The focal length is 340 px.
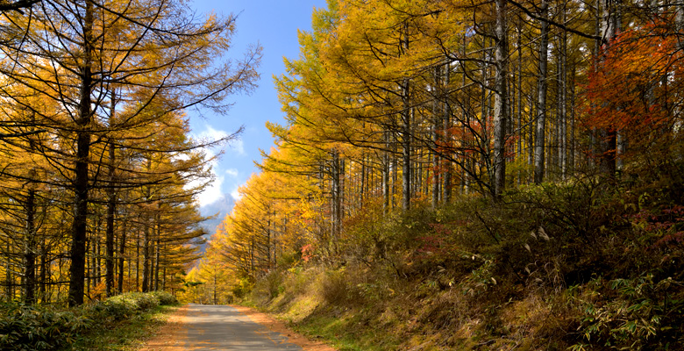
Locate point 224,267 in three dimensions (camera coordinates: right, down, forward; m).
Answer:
(-11.67, 9.13, 34.22)

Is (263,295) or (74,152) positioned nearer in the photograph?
(74,152)

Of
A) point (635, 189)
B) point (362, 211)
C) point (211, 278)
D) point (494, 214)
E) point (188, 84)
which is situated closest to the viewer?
point (635, 189)

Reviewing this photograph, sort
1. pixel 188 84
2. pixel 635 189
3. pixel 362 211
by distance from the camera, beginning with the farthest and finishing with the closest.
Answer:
1. pixel 362 211
2. pixel 188 84
3. pixel 635 189

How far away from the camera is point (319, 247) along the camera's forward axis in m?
13.3

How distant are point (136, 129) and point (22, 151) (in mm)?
3346

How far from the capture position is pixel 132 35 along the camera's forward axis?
7352 millimetres

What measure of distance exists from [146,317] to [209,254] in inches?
1044

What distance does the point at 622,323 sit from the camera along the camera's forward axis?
331 centimetres

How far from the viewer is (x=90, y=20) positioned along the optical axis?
7.43 meters

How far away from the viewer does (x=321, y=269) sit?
1217cm

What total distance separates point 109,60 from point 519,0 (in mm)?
8716

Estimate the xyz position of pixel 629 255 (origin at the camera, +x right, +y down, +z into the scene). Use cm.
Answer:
(320, 89, 382)

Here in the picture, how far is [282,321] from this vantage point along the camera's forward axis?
1079cm

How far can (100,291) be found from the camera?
46.7 feet

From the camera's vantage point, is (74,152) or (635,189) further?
(74,152)

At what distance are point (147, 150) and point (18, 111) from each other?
237 centimetres

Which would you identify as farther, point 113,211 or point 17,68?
point 113,211

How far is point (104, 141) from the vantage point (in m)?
7.11

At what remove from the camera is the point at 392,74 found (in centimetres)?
766

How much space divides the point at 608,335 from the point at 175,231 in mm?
22452

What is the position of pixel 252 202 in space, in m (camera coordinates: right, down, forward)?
(-6.48, 1.95, 24.98)

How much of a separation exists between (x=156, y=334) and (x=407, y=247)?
6.35m
